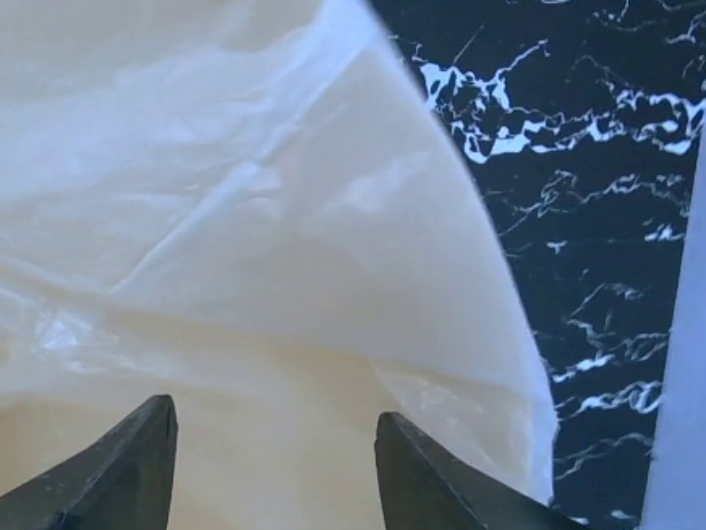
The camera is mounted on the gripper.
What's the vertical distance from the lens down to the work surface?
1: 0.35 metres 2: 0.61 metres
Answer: 1
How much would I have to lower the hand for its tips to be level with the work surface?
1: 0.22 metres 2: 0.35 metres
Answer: 1
